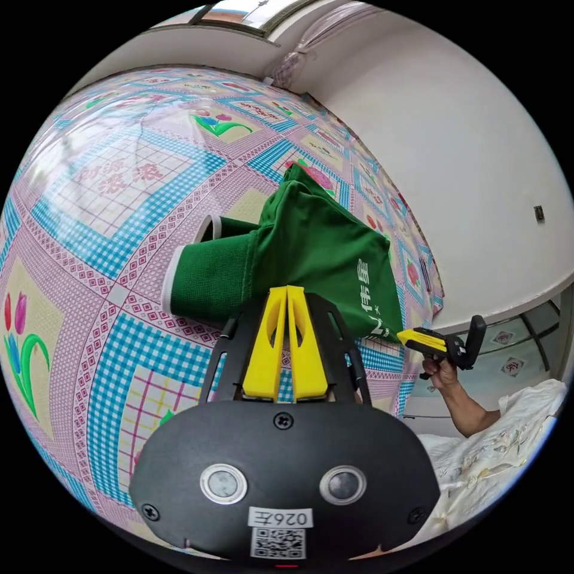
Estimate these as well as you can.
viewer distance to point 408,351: 15 inches
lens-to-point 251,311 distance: 4 inches
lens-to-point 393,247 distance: 20 inches
